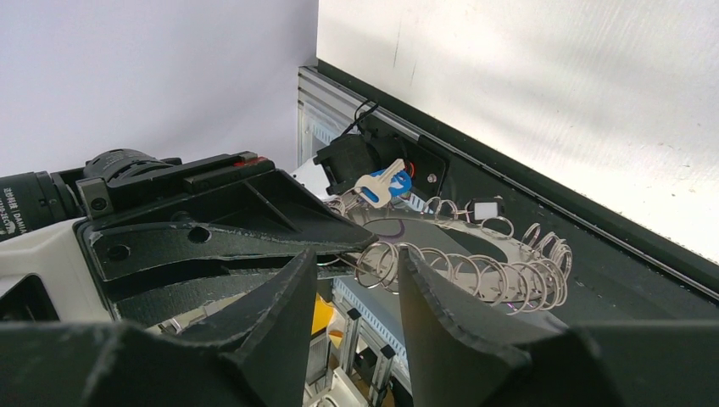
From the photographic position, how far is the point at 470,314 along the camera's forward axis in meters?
0.078

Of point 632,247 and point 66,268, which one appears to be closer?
point 66,268

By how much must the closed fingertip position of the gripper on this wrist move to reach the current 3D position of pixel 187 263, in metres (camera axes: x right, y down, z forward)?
(-0.080, 0.009, 0.022)

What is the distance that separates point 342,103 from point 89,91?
16.01 inches

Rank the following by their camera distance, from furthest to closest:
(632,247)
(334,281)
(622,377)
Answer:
(334,281), (632,247), (622,377)

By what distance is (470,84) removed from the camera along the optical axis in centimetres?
46.4

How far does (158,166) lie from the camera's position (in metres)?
0.219

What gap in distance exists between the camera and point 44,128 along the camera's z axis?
549mm

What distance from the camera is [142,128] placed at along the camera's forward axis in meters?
0.635

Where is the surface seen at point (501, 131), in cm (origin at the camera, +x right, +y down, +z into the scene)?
(17.5, -9.3, 45.2)

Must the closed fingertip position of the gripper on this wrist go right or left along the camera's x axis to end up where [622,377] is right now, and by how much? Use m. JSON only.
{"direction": "right", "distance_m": 0.023}

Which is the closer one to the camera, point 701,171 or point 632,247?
point 701,171

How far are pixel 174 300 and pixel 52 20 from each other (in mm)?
548

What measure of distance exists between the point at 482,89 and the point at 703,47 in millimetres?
203

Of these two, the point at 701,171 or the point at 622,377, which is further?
the point at 701,171

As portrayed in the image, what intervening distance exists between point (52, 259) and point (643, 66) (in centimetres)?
44.6

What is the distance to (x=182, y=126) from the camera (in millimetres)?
676

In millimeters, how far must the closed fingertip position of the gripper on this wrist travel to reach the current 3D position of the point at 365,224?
65

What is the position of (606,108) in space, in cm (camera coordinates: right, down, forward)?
(24.2, -9.6, 35.5)

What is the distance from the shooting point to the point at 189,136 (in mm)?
694

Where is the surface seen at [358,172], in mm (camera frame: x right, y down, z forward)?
(-3, -49, 529)

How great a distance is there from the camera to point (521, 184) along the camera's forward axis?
1.505ft

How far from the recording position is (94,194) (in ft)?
0.526

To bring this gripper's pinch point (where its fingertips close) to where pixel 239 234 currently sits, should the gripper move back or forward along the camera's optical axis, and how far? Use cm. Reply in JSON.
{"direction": "forward", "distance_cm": 2.0}

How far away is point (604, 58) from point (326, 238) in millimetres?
336

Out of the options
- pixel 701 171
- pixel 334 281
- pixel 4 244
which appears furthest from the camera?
pixel 334 281
